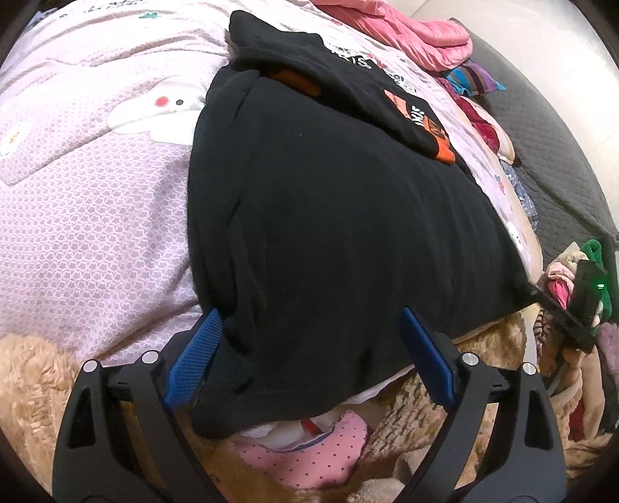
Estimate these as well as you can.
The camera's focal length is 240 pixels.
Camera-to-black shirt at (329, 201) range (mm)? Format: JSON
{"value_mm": 133}
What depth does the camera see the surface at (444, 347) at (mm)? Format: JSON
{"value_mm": 73}
